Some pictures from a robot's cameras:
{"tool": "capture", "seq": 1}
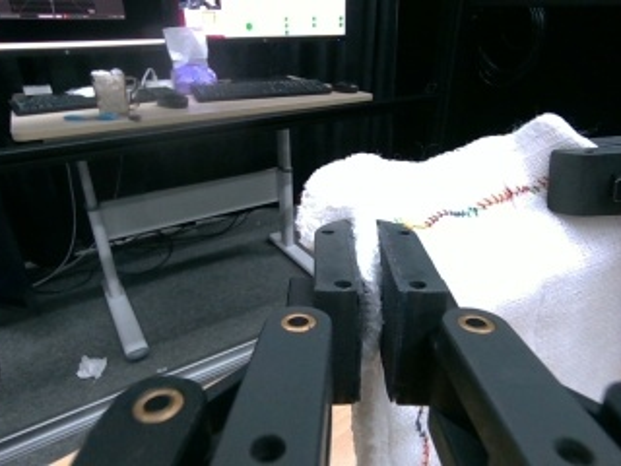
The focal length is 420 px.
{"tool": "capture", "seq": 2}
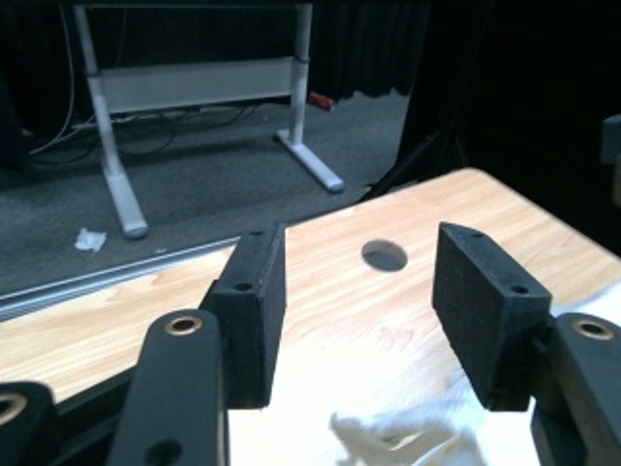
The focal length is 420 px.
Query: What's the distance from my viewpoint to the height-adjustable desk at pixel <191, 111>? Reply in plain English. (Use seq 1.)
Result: Looking through the camera, the height-adjustable desk at pixel <191, 111> is about 1.13m away.
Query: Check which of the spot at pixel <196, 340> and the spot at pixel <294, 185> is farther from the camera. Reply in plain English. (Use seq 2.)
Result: When the spot at pixel <196, 340> and the spot at pixel <294, 185> are compared by camera distance, the farther is the spot at pixel <294, 185>.
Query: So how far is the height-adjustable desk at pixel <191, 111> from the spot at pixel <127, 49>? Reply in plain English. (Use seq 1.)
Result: The distance separating the height-adjustable desk at pixel <191, 111> and the spot at pixel <127, 49> is roughly 0.46m.
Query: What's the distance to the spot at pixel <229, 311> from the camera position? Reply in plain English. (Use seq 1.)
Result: From the lens, the spot at pixel <229, 311> is about 1.57m away.
